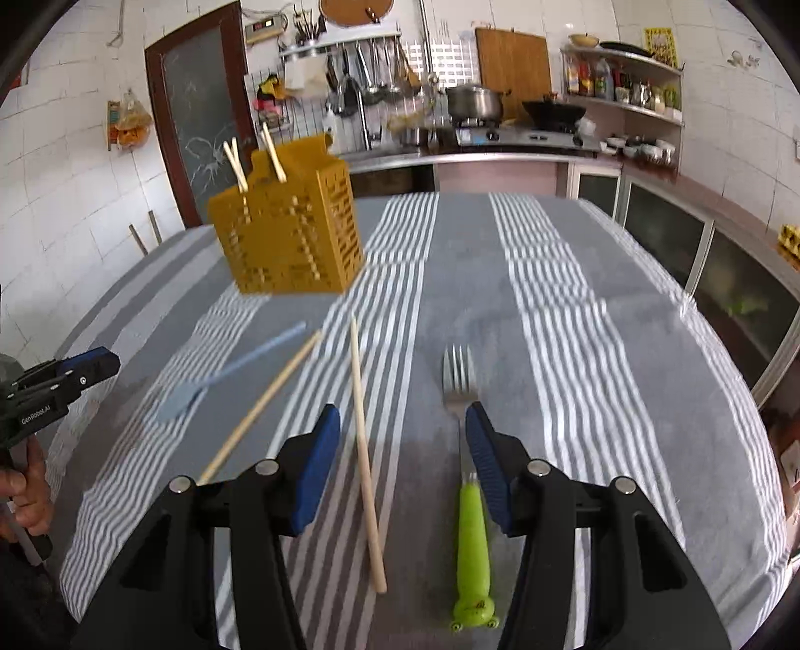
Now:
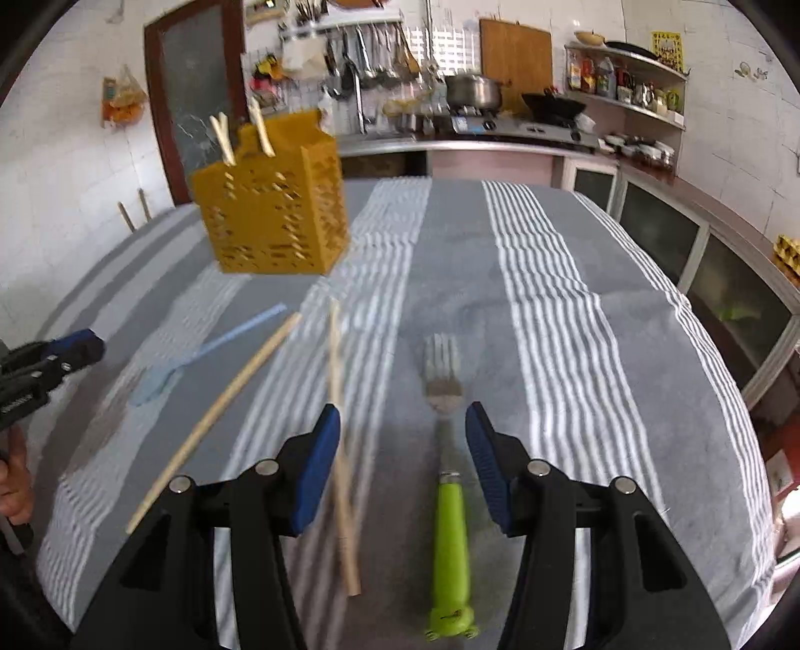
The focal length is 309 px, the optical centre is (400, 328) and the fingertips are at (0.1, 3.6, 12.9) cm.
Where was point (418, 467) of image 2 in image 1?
[439, 472]
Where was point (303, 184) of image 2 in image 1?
[319, 208]
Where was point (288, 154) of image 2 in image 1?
[302, 179]
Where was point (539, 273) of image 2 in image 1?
[547, 282]
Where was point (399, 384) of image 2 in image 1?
[418, 396]
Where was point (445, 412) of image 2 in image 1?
[460, 419]
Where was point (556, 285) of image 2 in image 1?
[564, 293]
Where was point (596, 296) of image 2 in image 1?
[602, 301]
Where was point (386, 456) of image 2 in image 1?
[408, 463]
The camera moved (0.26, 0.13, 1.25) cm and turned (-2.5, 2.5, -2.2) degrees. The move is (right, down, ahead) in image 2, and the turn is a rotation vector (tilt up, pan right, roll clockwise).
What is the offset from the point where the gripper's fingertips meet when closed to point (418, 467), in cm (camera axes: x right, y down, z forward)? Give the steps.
Match in image 1: (439, 472)
Lens distortion: too large to triangulate
Depth by eye ≈ 15.3 cm
Right of the camera ≈ 1.0 cm
Down from the camera ≈ 7.4 cm
Offset = (right, down, depth) - fingertips = (1.0, 7.4, 15.3) - (0.1, 3.6, 12.9) = (0.9, 3.8, 2.4) cm
Is that point where the fingertips would close? no
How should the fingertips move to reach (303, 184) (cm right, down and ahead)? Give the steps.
Match in image 1: (319, 208)
Lens distortion: too large to triangulate
Depth by eye ≈ 24.0 cm
Right of the camera ≈ -8.5 cm
Down from the camera ≈ -12.7 cm
Offset = (right, down, depth) - fingertips = (-8.5, -12.7, 24.0) - (0.1, 3.6, 12.9) = (-8.6, -16.3, 11.1) cm
Is that point where the fingertips would close? no
